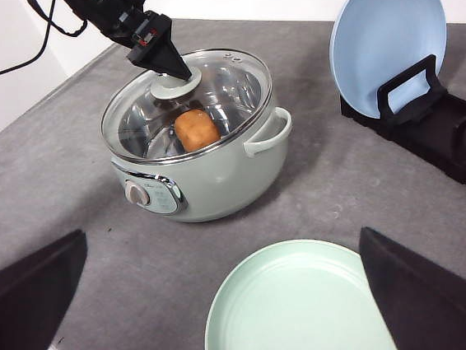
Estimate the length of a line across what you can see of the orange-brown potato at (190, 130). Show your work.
Actual span ≈ 5.4 cm
Endpoints: (178, 137), (212, 120)
Span in pixels = sqrt((212 - 178)^2 + (137 - 120)^2) = 38 px
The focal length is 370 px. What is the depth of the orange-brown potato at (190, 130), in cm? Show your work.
Distance = focal length * actual span / span in pixels = 370 * 5.4 / 38 = 52.6 cm
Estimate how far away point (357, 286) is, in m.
0.395
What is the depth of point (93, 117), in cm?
80.5
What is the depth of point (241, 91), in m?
0.549
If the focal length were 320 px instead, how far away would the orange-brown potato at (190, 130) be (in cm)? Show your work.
Distance = focal length * actual span / span in pixels = 320 * 5.4 / 38 = 45.5 cm
